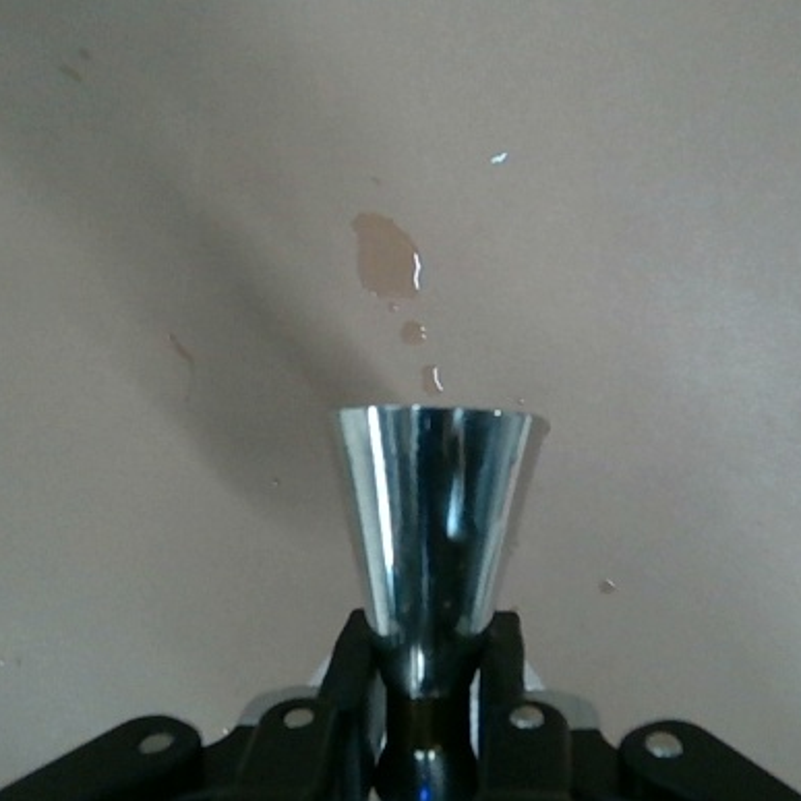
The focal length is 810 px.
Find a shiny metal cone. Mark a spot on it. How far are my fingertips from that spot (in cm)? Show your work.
Where the fingertips would meet: at (432, 690), depth ≈ 16.4 cm
Shiny metal cone: at (437, 477), depth ≈ 13.7 cm
Forward = object depth - fingertip depth = 13.7 - 16.4 = -2.7 cm
Right of the fingertips ≈ 0.3 cm
Down from the fingertips ≈ -4.7 cm
Distance = √(forward² + right² + down²) = √((-2.7)² + 0.3² + (-4.7)²) = 5.4 cm
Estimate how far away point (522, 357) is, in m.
0.319
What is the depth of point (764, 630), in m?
0.373
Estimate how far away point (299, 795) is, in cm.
9.4
